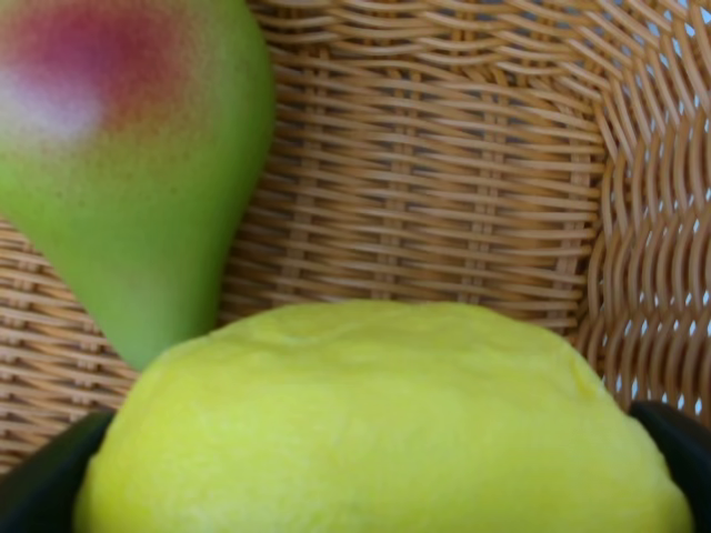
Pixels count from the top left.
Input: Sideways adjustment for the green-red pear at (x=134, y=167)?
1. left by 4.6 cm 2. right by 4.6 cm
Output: 1. left by 4.6 cm
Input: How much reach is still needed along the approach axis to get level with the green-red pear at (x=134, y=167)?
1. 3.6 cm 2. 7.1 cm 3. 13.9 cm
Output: 1. 3.6 cm
